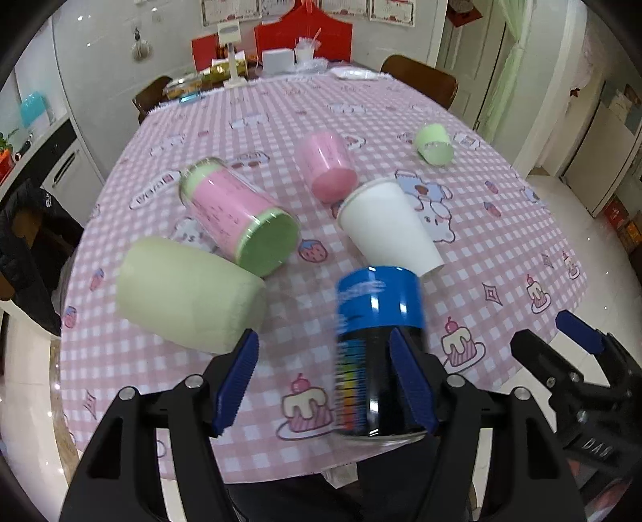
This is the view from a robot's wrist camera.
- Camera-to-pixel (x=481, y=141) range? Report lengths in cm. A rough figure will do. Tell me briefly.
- It's roughly 42 cm from the lens.
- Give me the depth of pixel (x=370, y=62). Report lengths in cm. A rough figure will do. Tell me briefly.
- About 99 cm from the camera.
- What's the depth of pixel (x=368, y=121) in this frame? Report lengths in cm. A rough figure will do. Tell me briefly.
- Roughly 41 cm from the viewpoint.
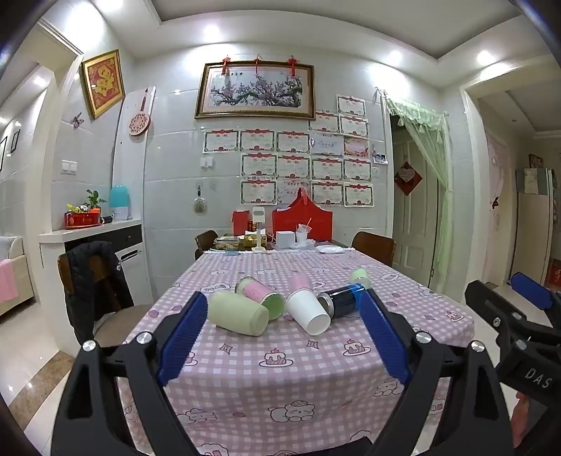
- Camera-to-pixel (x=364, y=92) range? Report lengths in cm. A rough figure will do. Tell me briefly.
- It's roughly 159 cm from the lens.
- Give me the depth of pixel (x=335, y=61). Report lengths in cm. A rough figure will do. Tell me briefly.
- About 152 cm from the camera.
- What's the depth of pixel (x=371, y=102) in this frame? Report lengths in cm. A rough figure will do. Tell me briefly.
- Roughly 161 cm from the viewpoint.
